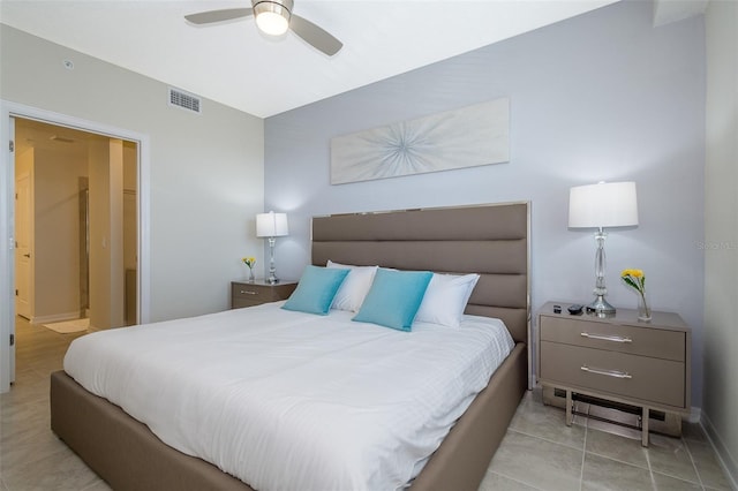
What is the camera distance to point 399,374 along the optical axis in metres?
1.41

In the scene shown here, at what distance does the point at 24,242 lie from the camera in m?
5.20

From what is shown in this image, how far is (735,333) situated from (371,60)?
303 centimetres

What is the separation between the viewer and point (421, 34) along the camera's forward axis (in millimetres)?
2639

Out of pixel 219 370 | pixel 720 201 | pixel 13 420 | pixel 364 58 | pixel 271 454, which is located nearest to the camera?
pixel 271 454

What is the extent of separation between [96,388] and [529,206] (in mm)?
2937

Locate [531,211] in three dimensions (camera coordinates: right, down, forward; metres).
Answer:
(1.25, -0.26, 2.61)

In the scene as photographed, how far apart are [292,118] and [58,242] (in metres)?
4.18

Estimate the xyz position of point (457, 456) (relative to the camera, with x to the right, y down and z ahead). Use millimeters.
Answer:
(327, 783, 1253)

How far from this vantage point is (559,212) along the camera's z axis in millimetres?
2518

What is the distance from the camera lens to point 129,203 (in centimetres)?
451

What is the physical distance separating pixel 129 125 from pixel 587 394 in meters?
4.33

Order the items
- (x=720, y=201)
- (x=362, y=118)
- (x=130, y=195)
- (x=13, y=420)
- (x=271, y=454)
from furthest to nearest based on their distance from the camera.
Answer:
(x=130, y=195) → (x=362, y=118) → (x=13, y=420) → (x=720, y=201) → (x=271, y=454)

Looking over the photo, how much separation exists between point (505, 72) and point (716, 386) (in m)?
2.48

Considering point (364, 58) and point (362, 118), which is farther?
point (362, 118)

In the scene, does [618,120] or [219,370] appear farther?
[618,120]

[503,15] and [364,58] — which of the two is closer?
[503,15]

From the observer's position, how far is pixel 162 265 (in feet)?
11.5

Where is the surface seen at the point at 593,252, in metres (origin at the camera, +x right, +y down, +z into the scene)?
(1.59, 0.05, 2.40)

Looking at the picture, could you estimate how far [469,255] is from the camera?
2.72 meters

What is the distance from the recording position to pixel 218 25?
8.45 feet

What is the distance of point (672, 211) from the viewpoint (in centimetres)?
216

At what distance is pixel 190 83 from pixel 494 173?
3160mm
